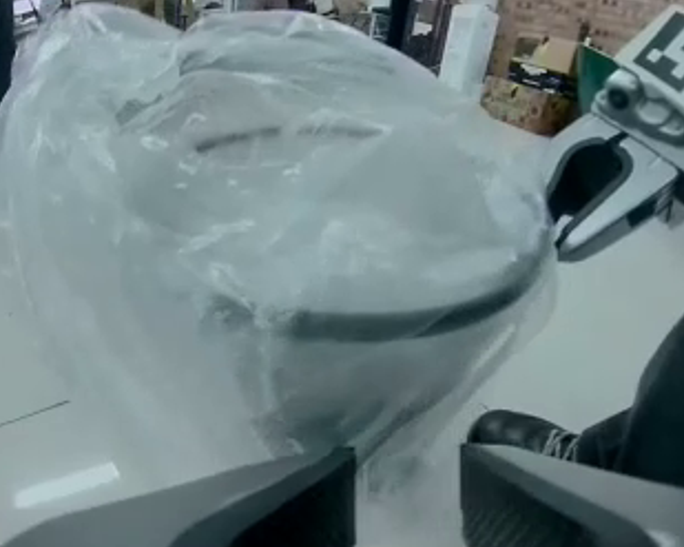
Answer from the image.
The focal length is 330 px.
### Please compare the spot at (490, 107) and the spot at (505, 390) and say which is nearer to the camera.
the spot at (505, 390)

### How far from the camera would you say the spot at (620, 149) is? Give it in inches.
7.0 in

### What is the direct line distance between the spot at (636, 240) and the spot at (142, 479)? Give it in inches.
49.8 in

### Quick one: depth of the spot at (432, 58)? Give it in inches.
116.2 in

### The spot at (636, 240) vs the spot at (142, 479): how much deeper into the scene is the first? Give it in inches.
20.1 in

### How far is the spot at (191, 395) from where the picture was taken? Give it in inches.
14.4 in

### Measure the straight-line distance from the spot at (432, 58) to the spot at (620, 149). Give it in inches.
138.5 in

